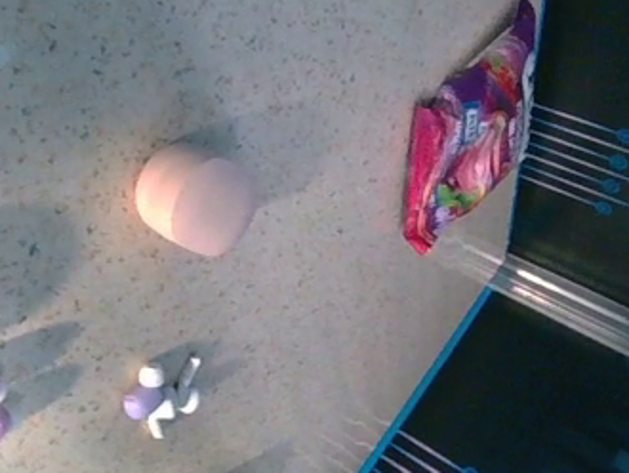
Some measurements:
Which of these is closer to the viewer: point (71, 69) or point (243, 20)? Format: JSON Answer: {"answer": "point (71, 69)"}
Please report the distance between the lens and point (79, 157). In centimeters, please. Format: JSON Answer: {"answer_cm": 26.5}
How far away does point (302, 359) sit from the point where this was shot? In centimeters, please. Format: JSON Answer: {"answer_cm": 51.6}
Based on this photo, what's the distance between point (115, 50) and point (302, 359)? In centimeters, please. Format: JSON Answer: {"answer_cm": 30.5}
